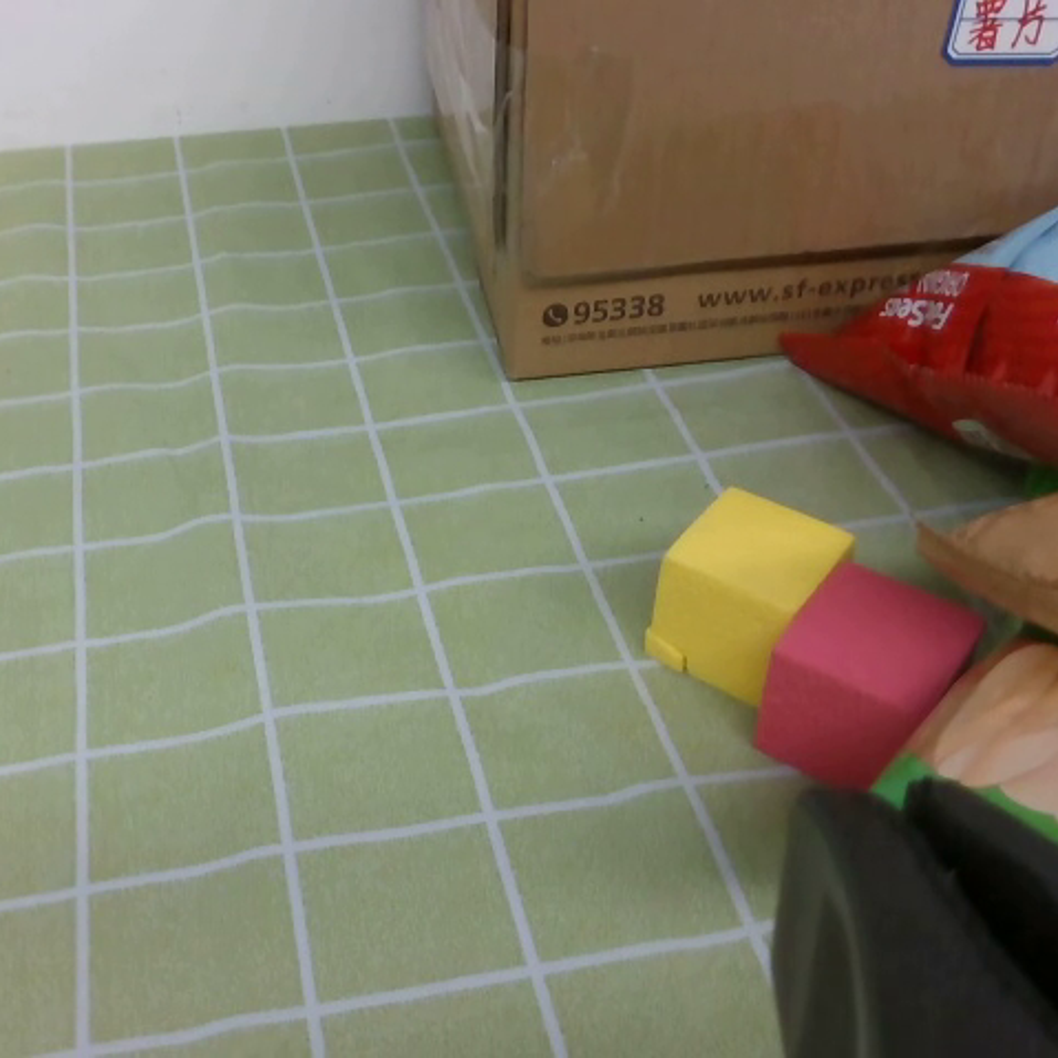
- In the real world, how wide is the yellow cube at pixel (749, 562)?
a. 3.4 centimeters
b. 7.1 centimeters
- a
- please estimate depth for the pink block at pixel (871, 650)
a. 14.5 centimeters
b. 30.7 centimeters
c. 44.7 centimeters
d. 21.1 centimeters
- b
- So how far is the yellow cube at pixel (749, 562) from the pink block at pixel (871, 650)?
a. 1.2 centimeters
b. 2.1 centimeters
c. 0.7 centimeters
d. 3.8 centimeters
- d
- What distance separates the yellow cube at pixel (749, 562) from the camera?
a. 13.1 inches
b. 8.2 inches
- a
